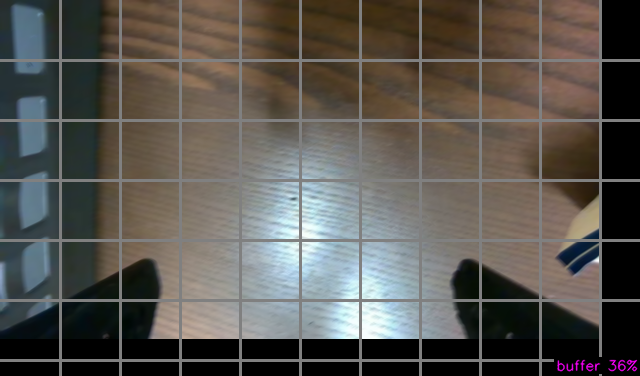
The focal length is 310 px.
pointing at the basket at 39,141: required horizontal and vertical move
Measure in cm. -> left by 12 and up by 2
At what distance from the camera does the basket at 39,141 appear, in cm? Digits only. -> 14
